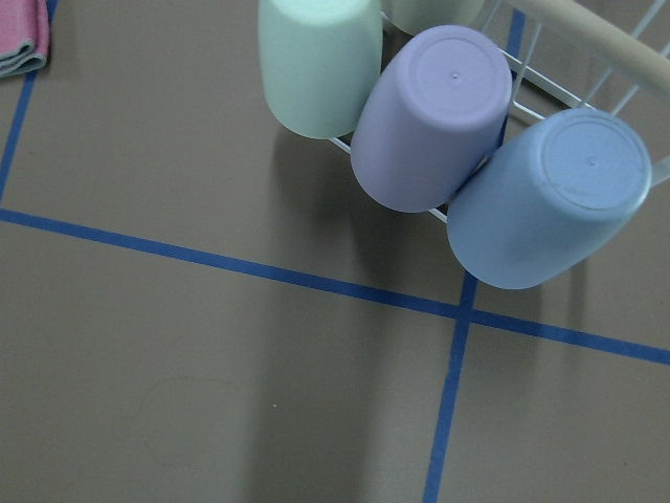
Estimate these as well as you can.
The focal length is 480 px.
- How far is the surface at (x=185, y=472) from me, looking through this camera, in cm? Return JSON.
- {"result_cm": 36}
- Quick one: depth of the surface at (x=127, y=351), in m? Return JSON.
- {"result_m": 0.38}
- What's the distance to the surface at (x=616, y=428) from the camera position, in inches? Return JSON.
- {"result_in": 13}
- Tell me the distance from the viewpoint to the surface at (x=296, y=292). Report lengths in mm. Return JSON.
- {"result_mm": 370}
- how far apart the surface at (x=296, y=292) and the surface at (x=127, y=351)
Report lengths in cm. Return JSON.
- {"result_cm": 14}
